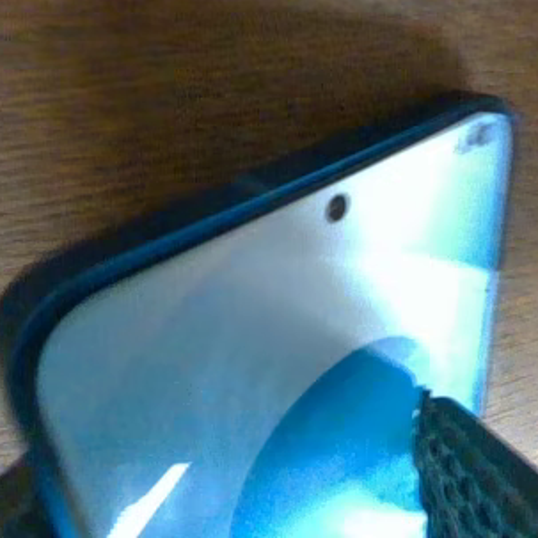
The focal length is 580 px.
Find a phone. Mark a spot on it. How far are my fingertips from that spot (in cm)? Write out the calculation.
Where the fingertips would meet: at (283, 423), depth ~ 9.5 cm
Phone: at (226, 341), depth ~ 7.9 cm
Forward = object depth - fingertip depth = 7.9 - 9.5 = -1.6 cm
Right of the fingertips ~ -0.8 cm
Down from the fingertips ~ -1.7 cm
Total distance = sqrt(forward**2 + right**2 + down**2) = sqrt((-1.6)**2 + (-0.8)**2 + (-1.7)**2) = 2.5 cm
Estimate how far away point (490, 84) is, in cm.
9.1
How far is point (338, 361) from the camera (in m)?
0.088
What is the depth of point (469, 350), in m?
0.100
